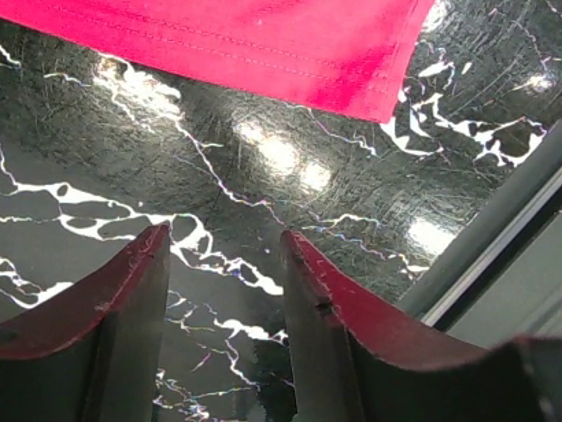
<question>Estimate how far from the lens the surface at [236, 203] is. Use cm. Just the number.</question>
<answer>27.1</answer>
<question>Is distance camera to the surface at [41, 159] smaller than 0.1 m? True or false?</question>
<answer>False.</answer>
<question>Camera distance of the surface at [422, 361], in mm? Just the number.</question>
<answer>67</answer>
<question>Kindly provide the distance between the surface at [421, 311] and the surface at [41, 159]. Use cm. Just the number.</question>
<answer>23.5</answer>
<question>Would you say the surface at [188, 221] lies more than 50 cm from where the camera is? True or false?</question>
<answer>False.</answer>
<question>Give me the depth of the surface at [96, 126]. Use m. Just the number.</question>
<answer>0.235</answer>
